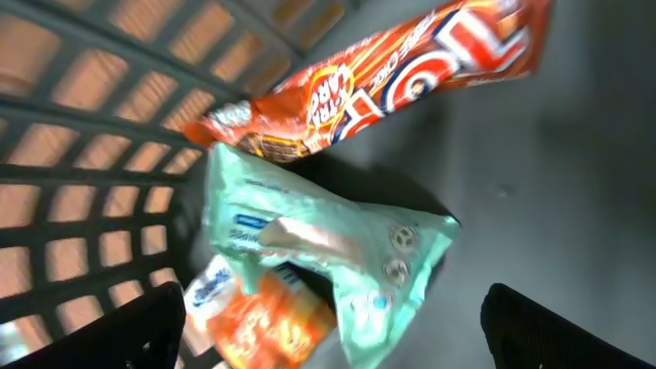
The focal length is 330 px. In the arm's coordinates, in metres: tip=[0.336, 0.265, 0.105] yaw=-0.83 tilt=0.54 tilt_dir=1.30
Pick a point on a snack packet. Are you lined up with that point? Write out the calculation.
Snack packet: at (467, 45)
Spot straight below the gripper: (360, 264)
Error right in the image ~ 0.040 m
Error up in the image ~ 0.087 m
Image right, in the arm's axes = (cos(yaw), sin(yaw)) = (cos(-0.83), sin(-0.83)) = (0.675, -0.738)
Image up, in the arm's axes = (-sin(yaw), cos(yaw)) = (0.738, 0.675)
Move = error right * image right + error up * image up = 0.040 * (0.675, -0.738) + 0.087 * (0.738, 0.675) = (0.091, 0.029) m
New position = tip + move = (0.336, 0.265) + (0.091, 0.029) = (0.427, 0.294) m
Length of the move = sqrt(0.091**2 + 0.029**2) = 0.096 m
Lined up (within 0.02 m)? 0.096 >= 0.02, so no
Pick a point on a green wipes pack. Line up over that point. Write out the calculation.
Green wipes pack: at (256, 211)
Spot straight below the gripper: (360, 264)
Error right in the image ~ -0.050 m
Error up in the image ~ 0.020 m
Image right, in the arm's axes = (cos(yaw), sin(yaw)) = (cos(-0.83), sin(-0.83)) = (0.675, -0.738)
Image up, in the arm's axes = (-sin(yaw), cos(yaw)) = (0.738, 0.675)
Move = error right * image right + error up * image up = -0.050 * (0.675, -0.738) + 0.020 * (0.738, 0.675) = (-0.019, 0.050) m
New position = tip + move = (0.336, 0.265) + (-0.019, 0.050) = (0.317, 0.315) m
Length of the move = sqrt((-0.019)**2 + 0.050**2) = 0.053 m
Already lined up (within 0.02 m)? 0.053 >= 0.02, so no
